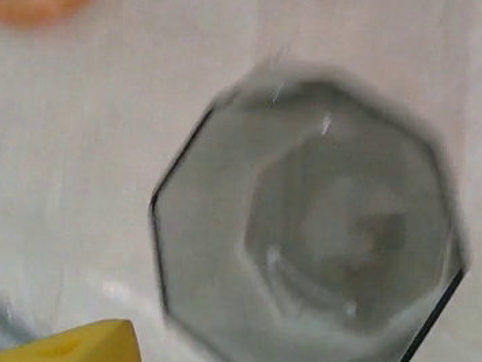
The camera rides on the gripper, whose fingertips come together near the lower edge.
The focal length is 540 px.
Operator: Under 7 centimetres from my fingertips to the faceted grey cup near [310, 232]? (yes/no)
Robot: Yes
